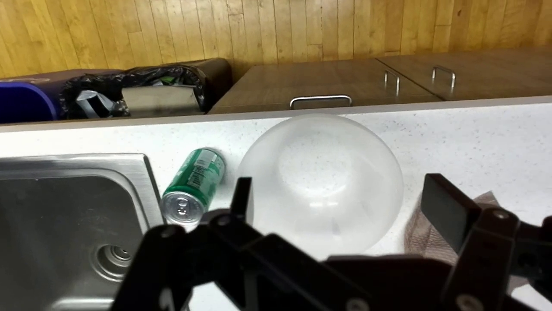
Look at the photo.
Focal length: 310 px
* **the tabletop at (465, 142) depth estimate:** 43 cm
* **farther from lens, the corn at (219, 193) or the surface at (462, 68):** no corn in this image
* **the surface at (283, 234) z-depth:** 43 cm
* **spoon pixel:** not in frame
